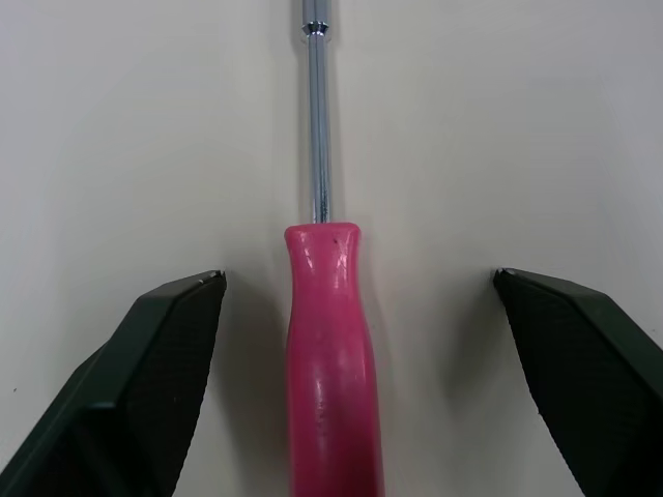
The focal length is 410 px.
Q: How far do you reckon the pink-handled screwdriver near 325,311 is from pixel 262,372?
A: 0.025 m
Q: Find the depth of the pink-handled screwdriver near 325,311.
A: 0.085 m
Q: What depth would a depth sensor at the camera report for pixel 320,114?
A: 0.102 m
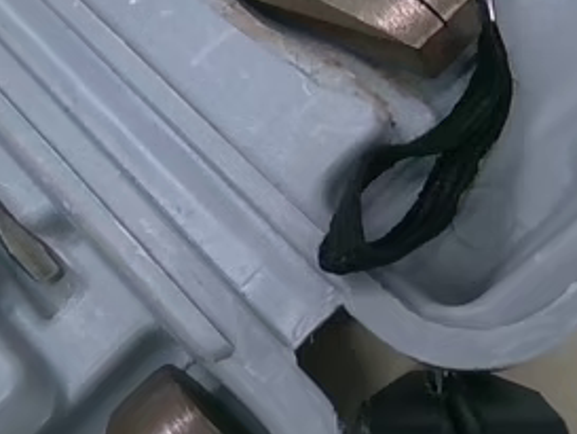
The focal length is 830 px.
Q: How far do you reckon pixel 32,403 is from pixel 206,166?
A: 0.038 m
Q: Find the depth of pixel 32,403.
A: 0.108 m
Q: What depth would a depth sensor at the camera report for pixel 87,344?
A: 0.109 m
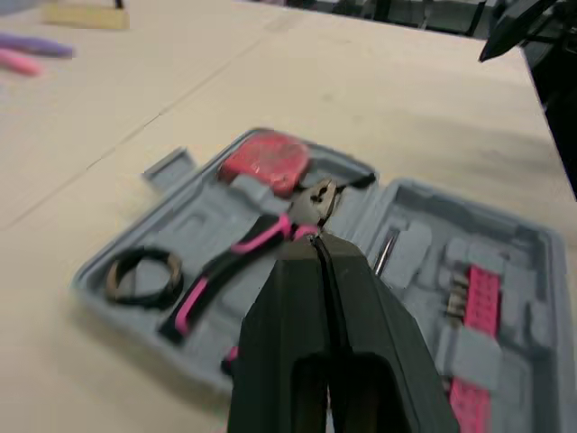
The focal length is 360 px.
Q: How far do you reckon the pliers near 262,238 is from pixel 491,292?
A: 0.144 m
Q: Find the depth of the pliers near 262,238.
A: 0.227 m
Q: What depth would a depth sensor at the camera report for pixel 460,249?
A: 0.236 m
